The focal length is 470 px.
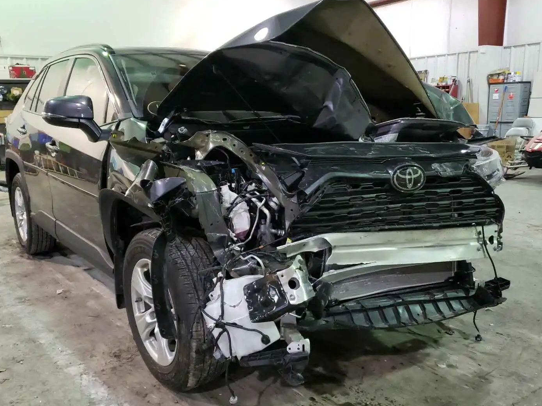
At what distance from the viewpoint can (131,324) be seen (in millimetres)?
2390

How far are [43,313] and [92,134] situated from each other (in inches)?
57.4

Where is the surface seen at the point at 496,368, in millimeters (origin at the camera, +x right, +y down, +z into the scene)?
(1169, 855, 2444)

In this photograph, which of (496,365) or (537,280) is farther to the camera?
(537,280)

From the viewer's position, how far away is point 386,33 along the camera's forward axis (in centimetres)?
234

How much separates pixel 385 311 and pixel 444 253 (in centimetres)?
36

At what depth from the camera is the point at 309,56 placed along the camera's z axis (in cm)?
209

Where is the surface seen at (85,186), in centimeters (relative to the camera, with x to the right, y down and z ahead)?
(-109, -10, 273)

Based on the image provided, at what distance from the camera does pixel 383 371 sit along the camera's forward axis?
7.85 ft

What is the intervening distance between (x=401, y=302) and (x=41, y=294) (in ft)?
8.68

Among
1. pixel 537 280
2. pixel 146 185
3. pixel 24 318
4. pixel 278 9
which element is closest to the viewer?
pixel 146 185

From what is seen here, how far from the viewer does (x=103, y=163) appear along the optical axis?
8.27 ft

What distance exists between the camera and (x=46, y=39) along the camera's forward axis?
10626 millimetres

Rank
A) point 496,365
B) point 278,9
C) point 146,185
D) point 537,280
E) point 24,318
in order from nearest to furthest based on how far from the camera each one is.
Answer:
1. point 146,185
2. point 496,365
3. point 24,318
4. point 537,280
5. point 278,9

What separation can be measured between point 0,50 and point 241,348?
10.9 meters

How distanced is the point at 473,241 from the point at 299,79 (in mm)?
1100

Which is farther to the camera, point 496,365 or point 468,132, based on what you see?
point 468,132

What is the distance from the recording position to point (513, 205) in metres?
6.26

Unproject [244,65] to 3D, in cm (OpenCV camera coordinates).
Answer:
(-12, -61, 211)

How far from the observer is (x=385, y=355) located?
2543 millimetres

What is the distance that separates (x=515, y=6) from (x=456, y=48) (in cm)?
159

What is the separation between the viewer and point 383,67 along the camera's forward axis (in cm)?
258

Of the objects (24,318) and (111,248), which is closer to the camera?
(111,248)
